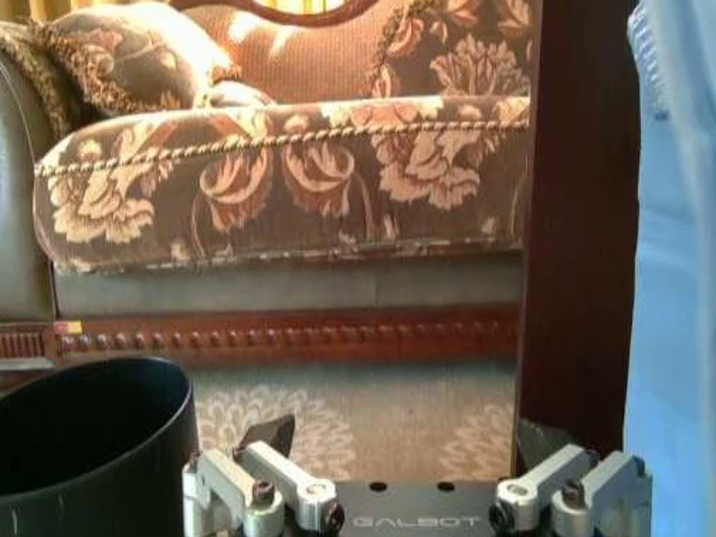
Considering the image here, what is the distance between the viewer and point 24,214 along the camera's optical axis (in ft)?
3.054

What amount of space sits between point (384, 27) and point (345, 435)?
97.7 cm

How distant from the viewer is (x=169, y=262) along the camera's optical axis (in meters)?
0.877

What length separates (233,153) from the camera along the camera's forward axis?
847 millimetres

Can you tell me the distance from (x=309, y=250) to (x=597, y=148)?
1.633ft

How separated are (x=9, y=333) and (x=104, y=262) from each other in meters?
0.288

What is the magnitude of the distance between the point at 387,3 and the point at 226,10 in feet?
1.931

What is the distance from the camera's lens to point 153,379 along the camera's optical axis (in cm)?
58.1

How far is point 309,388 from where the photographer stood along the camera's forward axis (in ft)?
3.373

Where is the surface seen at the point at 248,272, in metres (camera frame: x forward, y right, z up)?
(0.928, -0.216, -0.006)

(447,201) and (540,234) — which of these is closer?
(540,234)

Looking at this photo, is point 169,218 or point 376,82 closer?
point 169,218

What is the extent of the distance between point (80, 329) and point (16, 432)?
1.661ft

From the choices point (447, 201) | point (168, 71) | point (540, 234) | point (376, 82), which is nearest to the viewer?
point (540, 234)

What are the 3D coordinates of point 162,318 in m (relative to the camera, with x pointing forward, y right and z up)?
(0.974, -0.407, -0.078)

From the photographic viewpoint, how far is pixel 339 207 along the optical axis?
84.2 centimetres

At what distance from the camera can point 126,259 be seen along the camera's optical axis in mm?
873

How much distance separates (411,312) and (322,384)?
245 millimetres

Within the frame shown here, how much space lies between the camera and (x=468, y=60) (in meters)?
1.372

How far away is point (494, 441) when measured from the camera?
845 mm

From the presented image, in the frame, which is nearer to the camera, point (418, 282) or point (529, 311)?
point (529, 311)

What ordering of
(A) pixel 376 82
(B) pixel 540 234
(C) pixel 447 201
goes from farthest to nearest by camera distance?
(A) pixel 376 82
(C) pixel 447 201
(B) pixel 540 234

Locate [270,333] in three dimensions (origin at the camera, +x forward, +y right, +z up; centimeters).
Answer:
(95.8, -18.0, -10.1)
